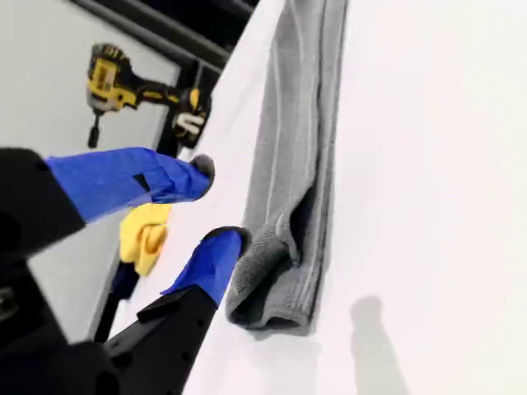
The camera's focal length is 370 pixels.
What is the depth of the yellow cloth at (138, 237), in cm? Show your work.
Real size ≈ 7.2 cm
Edges: (119, 235), (163, 241)
Apparent size = sqrt((163 - 119)^2 + (241 - 235)^2) = 44 px
Depth = focal length * real size / apparent size = 370 * 7.2 / 44 = 60.5 cm
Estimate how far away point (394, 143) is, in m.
0.19
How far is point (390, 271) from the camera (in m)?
0.17
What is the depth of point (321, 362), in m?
0.18
